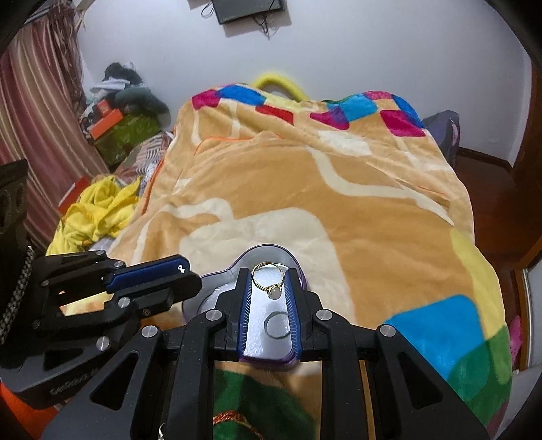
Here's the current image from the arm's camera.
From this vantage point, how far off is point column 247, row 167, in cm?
26.7 centimetres
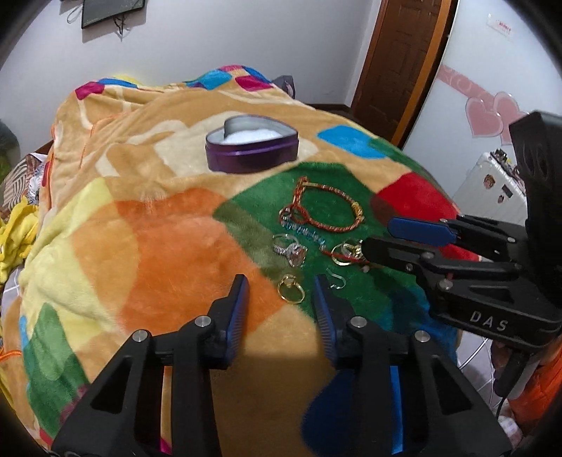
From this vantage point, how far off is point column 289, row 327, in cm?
11.2 centimetres
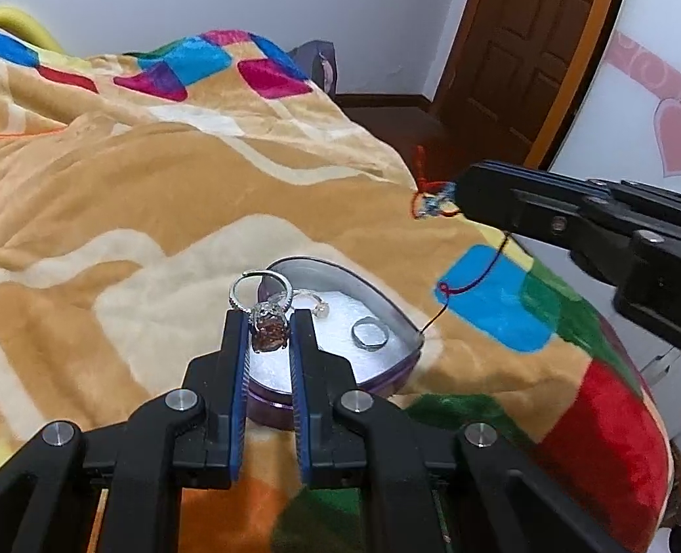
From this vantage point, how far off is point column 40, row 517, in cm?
4.2 centimetres
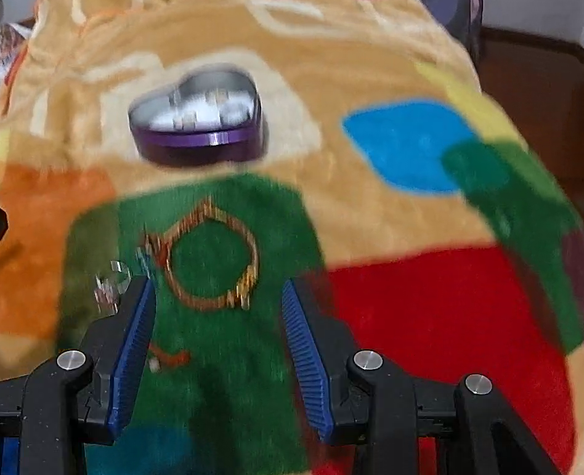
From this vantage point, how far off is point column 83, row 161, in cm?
25.7 centimetres
